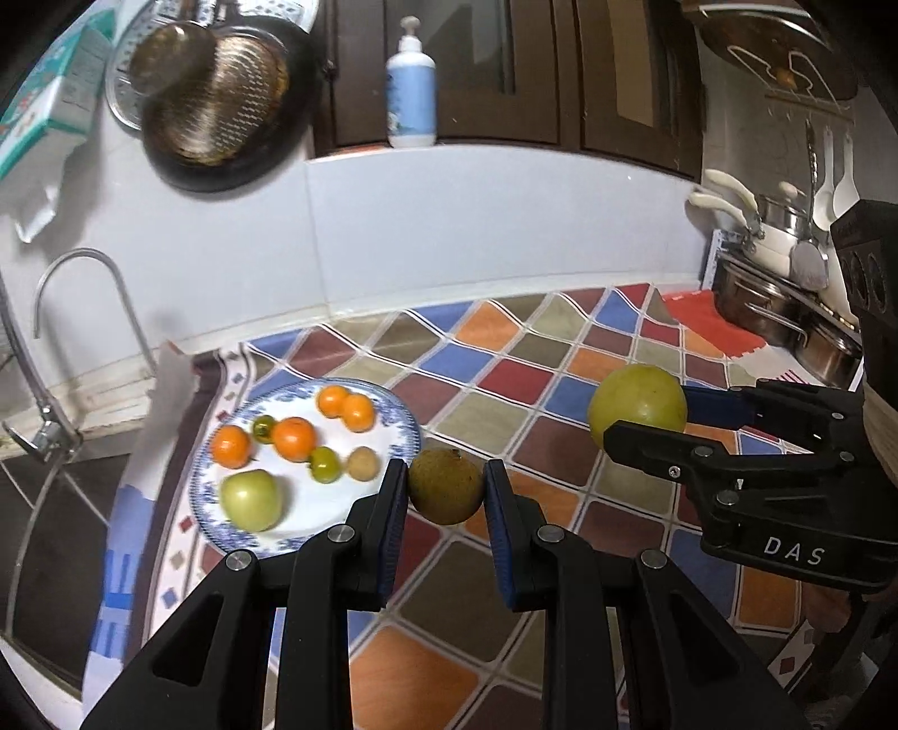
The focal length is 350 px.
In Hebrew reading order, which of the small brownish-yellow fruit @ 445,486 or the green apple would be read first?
The small brownish-yellow fruit.
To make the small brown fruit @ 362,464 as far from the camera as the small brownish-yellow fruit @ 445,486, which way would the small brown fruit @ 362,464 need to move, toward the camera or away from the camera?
Toward the camera.
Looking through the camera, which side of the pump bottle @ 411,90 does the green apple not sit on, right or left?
Right.
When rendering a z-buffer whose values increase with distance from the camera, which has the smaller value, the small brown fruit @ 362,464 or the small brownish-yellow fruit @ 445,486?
The small brownish-yellow fruit.
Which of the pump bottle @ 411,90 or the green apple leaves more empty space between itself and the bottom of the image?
The pump bottle.
